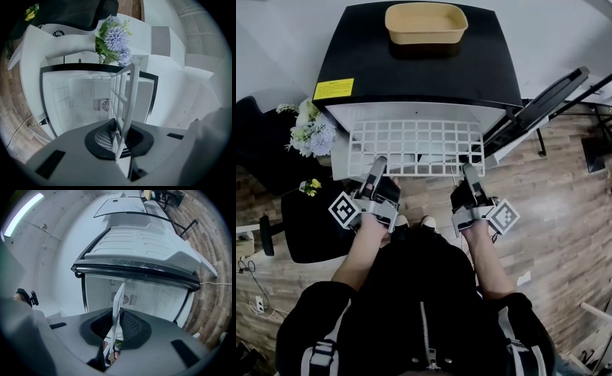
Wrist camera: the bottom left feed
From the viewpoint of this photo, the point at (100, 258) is 13.2 centimetres away.
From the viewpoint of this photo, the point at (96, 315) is 7.2 centimetres away.
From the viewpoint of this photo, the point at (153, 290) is 32.7 centimetres away.
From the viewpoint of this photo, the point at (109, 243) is 18.9 centimetres away.
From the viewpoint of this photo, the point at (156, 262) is 10.4 centimetres away.
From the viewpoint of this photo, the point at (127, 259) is 11.9 centimetres away.
